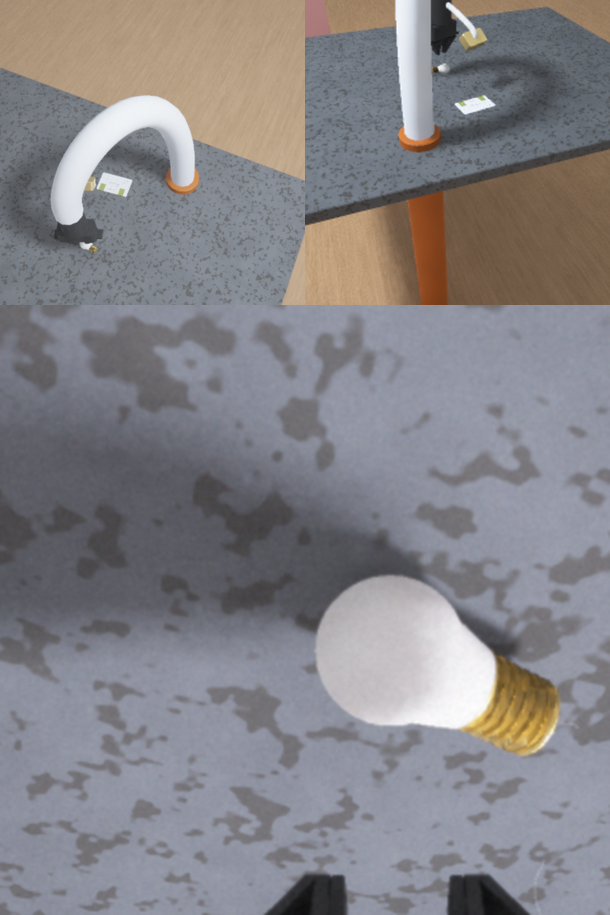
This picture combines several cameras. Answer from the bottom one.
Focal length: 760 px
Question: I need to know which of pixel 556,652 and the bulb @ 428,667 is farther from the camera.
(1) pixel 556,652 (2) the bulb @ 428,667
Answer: 1

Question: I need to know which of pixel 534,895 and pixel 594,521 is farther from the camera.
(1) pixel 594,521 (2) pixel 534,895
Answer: 2

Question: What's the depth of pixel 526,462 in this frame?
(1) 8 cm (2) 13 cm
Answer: 2

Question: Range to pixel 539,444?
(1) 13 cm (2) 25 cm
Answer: 1

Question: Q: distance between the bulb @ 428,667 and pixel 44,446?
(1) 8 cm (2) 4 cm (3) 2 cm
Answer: 1

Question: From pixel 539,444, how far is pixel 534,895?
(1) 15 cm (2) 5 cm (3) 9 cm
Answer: 1

